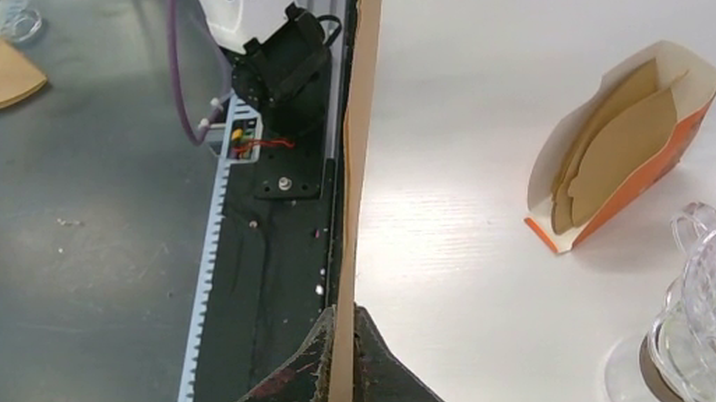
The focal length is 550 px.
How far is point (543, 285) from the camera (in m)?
0.48
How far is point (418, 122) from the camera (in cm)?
57.8
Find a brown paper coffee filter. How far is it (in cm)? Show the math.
Pixel: (644, 126)
Edge pixels: (599, 133), (634, 169)
Span in pixels = sqrt((634 - 599)**2 + (169 - 133)**2) = 50 px
True span ~ 4.2 cm
Distance from the camera = focal length * true span / span in pixels = 550 * 4.2 / 50 = 46.2 cm
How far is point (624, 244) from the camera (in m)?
0.48
